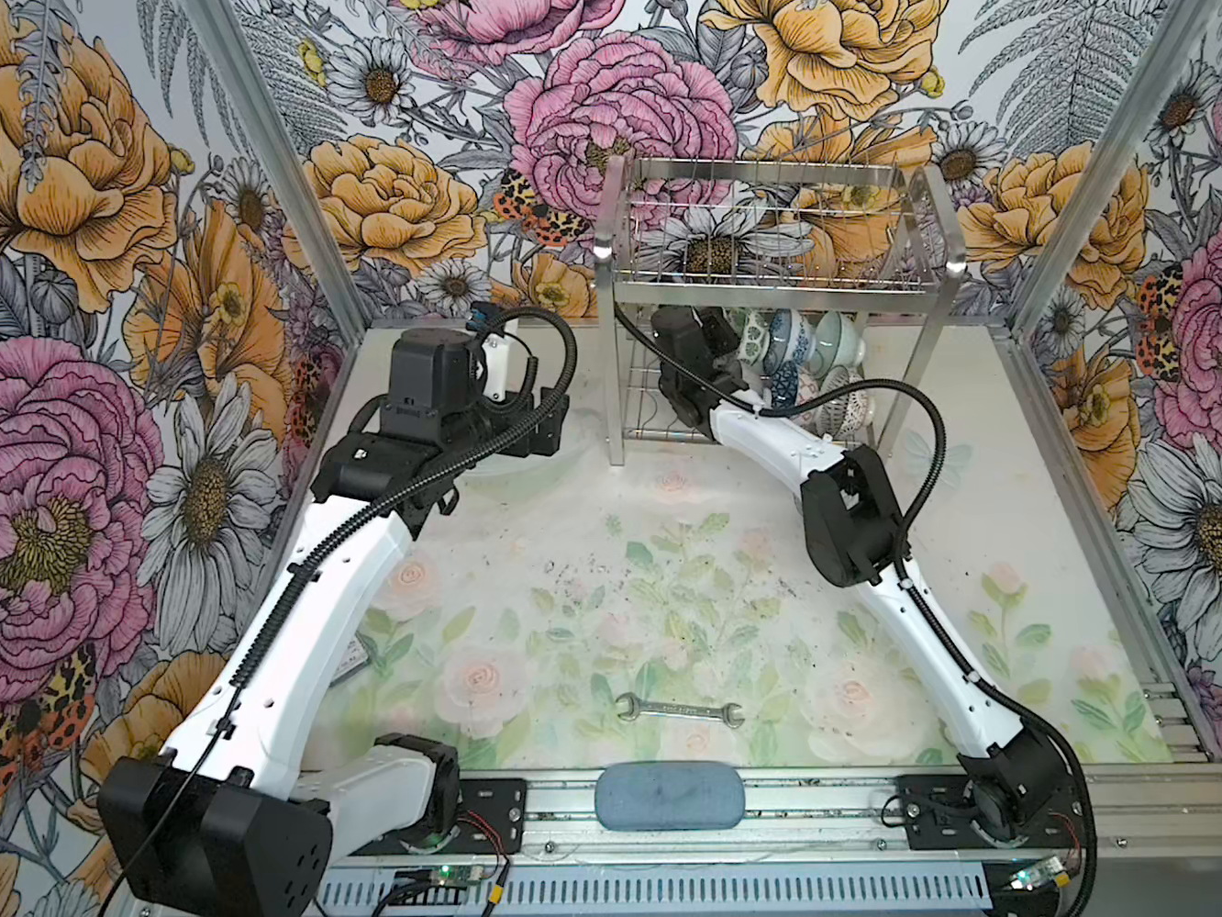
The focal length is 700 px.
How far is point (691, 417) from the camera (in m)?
0.87
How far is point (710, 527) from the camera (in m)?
0.98
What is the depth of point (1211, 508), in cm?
86.1
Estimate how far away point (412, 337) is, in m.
0.57
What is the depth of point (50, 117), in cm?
63.7
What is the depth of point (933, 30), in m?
0.90
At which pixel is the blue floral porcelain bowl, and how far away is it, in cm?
(802, 331), 105.3 cm
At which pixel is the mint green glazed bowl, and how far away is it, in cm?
(837, 341), 105.1 cm
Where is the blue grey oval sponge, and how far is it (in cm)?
(628, 797), 74.5 cm
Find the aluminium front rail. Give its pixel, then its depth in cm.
(1144, 812), 78.3 cm
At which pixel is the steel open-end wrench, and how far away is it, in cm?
(637, 705), 82.3 cm
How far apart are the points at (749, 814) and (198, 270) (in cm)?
89.6
